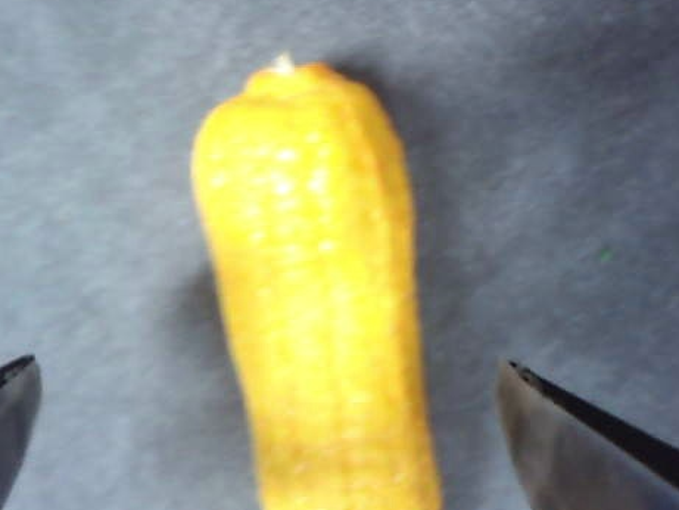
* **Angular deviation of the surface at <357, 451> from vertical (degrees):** 83
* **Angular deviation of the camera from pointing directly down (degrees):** 9
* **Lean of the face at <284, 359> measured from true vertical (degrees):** 72
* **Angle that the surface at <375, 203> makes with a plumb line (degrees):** 50
